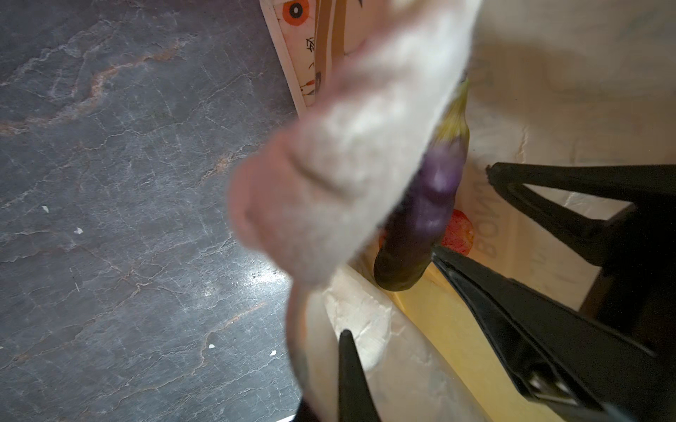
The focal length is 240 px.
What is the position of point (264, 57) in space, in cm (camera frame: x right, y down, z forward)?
(-7.1, -14.2, 23.7)

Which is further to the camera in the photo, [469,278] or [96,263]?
[96,263]

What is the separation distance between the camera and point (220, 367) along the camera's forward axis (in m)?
0.31

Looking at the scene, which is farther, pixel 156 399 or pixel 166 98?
pixel 156 399

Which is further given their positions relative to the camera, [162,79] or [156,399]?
[156,399]

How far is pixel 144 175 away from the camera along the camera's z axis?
0.23m

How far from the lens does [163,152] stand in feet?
0.76

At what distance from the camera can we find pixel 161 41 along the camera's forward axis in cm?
21.2

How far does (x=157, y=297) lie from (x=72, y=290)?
2.91 inches

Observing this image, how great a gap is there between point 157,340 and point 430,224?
12.75 inches

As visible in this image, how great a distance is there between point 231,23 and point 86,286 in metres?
0.28

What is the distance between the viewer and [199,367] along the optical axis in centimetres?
30.0

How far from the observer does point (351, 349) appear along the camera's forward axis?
0.267 feet

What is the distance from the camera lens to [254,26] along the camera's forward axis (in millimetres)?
228

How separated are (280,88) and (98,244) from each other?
23.4cm

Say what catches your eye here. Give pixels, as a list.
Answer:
- purple eggplant [435, 189]

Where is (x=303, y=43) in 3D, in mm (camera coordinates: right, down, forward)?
(-32, -157, 240)

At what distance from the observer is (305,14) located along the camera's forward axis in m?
0.23
